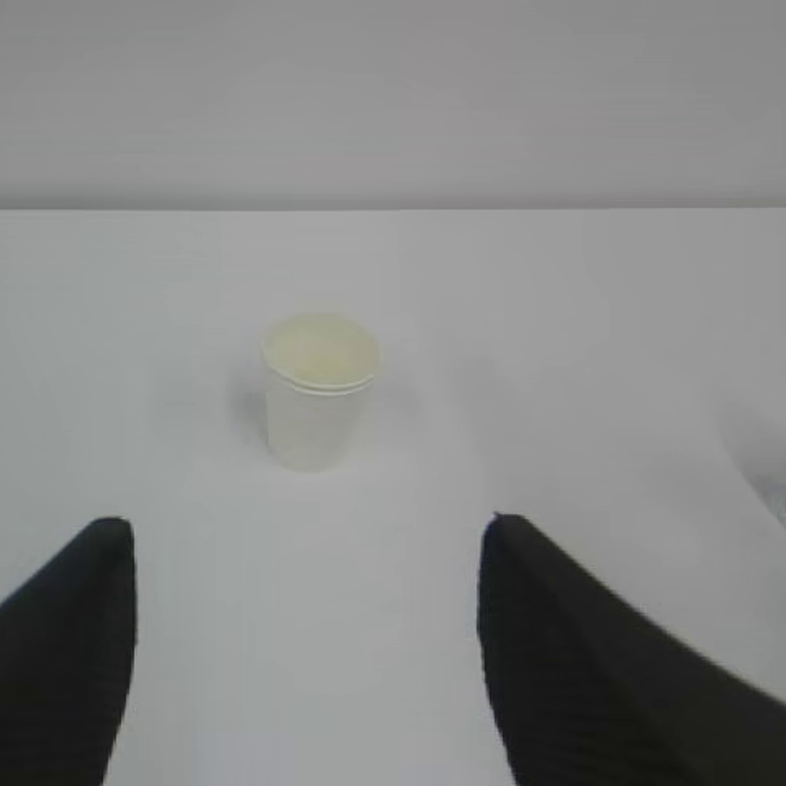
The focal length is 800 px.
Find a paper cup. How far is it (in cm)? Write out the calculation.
Position in the image: (321, 359)
Endpoints: (320, 315), (320, 469)
Apparent span = 469 - 315 = 154 px
Physical span ≈ 9.9 cm
Depth = focal length · physical span / apparent span = 800 · 9.9 / 154 = 51.4 cm
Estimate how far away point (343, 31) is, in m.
0.66
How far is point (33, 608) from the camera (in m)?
0.09
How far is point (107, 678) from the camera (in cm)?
9.8
